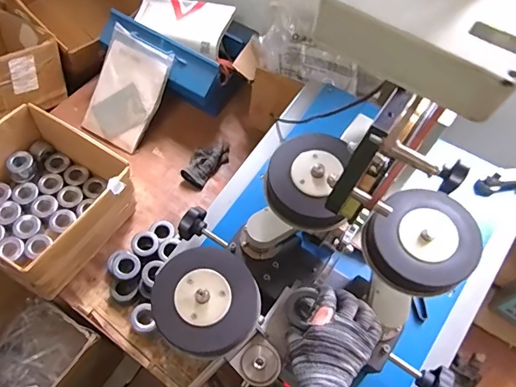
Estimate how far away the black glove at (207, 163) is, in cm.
109.0
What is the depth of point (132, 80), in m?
1.075
